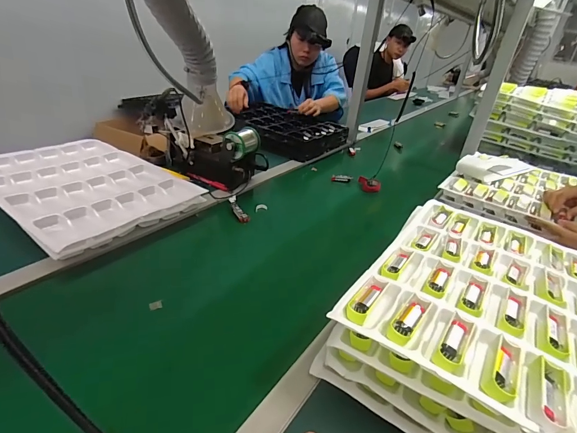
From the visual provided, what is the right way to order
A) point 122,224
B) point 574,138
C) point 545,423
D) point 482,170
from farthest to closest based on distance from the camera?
1. point 574,138
2. point 482,170
3. point 122,224
4. point 545,423

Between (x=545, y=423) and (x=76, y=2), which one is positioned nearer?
(x=545, y=423)

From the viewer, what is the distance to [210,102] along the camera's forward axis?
93.9 centimetres

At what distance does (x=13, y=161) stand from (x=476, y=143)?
1275mm

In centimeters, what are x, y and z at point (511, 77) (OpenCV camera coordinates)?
(114.2, -70.8, 174.5)

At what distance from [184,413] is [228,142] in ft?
1.871

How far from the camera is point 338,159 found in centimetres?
131.6

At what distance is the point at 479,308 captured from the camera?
0.447 meters

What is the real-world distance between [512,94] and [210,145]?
111.6 centimetres

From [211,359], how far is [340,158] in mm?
895

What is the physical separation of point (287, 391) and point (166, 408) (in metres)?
0.290

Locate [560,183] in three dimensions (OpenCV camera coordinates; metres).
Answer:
(0.788, -0.097, 0.983)

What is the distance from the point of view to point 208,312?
70.2cm

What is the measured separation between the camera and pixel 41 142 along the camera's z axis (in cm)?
163.4

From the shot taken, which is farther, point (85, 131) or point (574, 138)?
point (85, 131)

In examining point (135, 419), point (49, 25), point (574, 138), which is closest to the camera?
point (135, 419)

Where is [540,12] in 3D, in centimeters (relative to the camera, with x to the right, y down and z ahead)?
(108.1, -87.5, 145.7)

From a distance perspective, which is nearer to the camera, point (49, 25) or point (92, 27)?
point (49, 25)

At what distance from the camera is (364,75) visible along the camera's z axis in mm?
1230

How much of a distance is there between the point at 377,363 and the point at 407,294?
106 millimetres

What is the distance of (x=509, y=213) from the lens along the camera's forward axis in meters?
0.816

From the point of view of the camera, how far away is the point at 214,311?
70.7cm

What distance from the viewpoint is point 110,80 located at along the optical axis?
2009 millimetres
